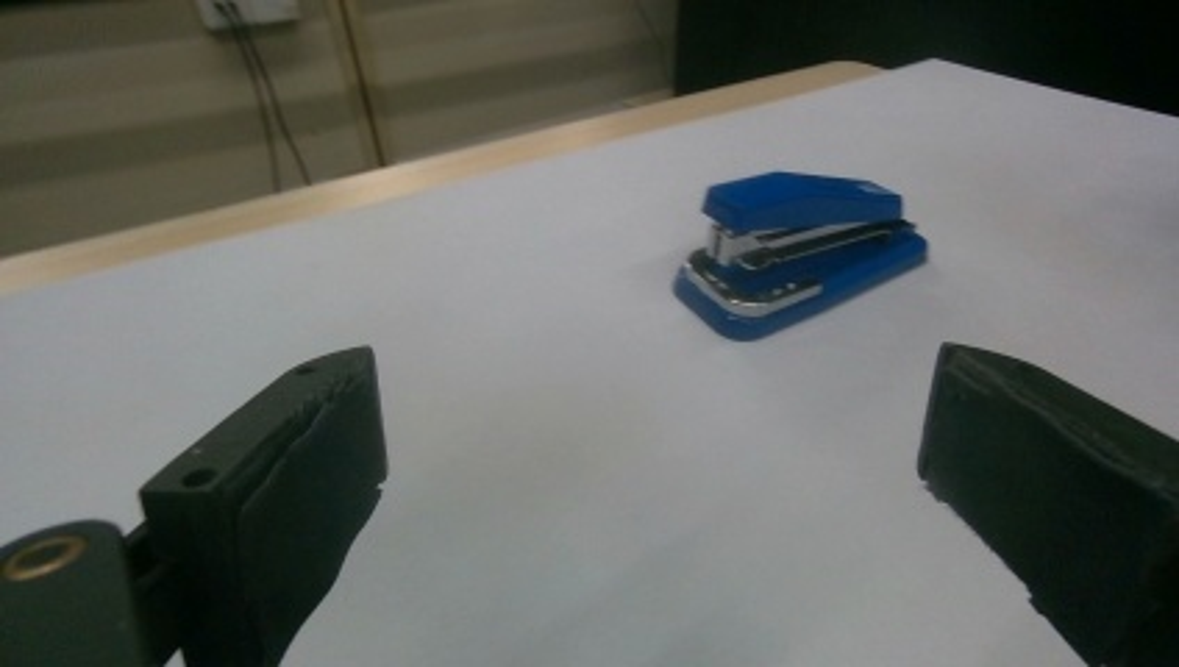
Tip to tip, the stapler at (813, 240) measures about 11.5 cm.
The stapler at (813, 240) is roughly 6.9 cm across.
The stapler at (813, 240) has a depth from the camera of 28.6 cm.
